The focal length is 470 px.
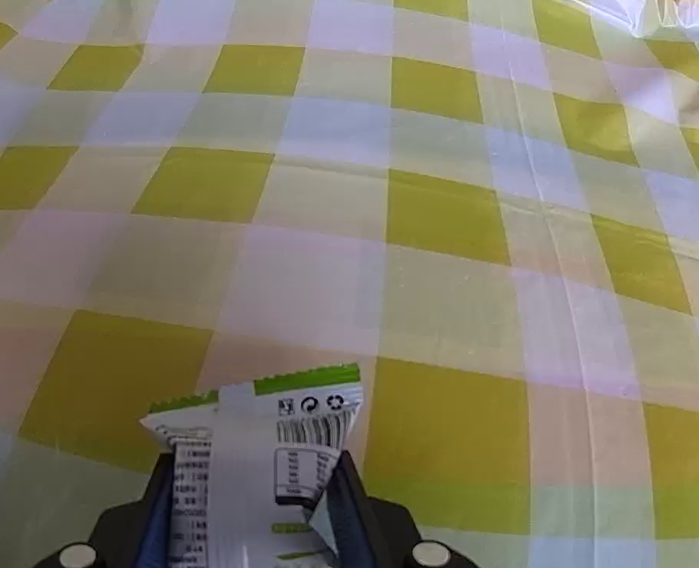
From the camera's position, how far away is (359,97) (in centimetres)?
26.7

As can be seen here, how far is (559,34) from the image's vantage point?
0.313m

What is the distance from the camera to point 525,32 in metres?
0.310

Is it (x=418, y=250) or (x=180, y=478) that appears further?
(x=418, y=250)

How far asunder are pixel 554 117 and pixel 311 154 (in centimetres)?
16.8

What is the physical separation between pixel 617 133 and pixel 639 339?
0.166 meters

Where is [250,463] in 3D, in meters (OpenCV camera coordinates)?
(-0.020, 0.038, 0.094)

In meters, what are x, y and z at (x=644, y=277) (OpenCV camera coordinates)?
(0.152, -0.009, 0.208)

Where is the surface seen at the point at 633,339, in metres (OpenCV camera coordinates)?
(0.127, 0.019, 0.182)

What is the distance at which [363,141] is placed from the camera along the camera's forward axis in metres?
0.243

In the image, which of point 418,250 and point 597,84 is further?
point 597,84

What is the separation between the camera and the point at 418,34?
29.9 centimetres

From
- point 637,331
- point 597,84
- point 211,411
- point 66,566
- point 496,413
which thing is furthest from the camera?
point 597,84

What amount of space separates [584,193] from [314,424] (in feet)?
0.706

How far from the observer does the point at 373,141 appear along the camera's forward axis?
0.802 ft

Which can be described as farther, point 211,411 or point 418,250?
point 418,250

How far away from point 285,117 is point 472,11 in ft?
0.605

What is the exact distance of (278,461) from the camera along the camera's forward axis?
9.6cm

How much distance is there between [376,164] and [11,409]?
195 millimetres

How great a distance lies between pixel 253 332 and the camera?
0.161 metres

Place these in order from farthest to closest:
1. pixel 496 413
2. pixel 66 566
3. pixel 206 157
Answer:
pixel 206 157
pixel 496 413
pixel 66 566

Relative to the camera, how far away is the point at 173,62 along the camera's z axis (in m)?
0.279

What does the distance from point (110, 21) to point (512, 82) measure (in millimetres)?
288
